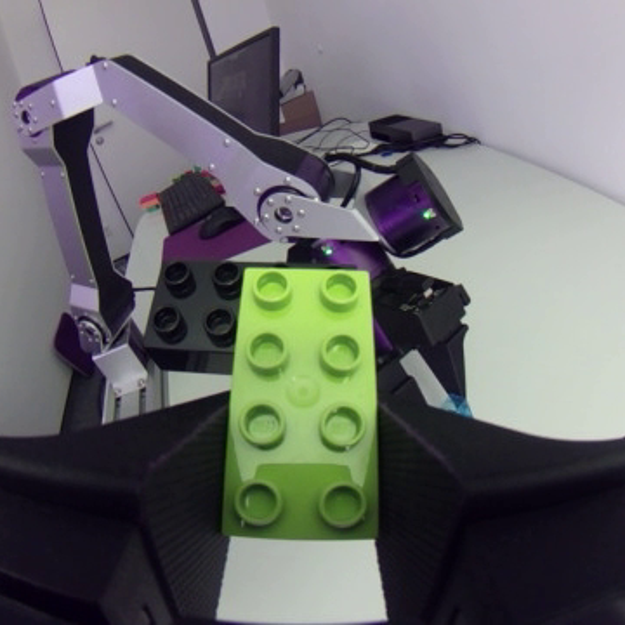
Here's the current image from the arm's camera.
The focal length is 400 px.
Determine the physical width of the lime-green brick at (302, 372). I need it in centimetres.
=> 3.4 centimetres.
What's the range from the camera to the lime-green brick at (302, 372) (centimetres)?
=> 9.3 centimetres.
